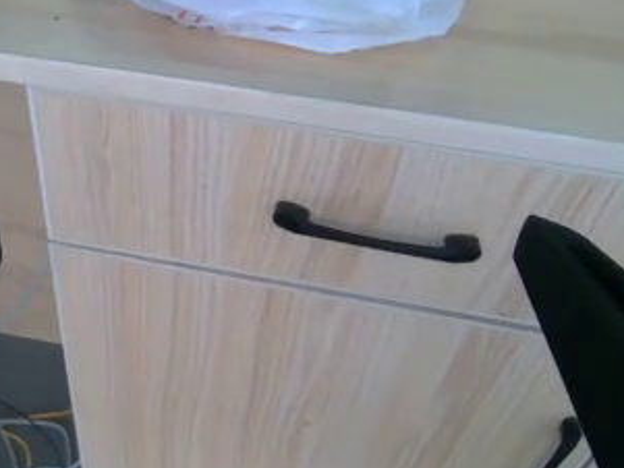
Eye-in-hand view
the black handle located at [374, 241] depth (from camera) (inches) ... 16.9
depth at the spot at [614, 117] (inches) ... 16.3
farther from camera (the spot at [15, 421] vs the spot at [314, 104]) ... spot at [15, 421]
camera range to the spot at [282, 452] (inches) ... 24.8
distant one of the spot at [326, 73], the spot at [162, 425] ... spot at [162, 425]
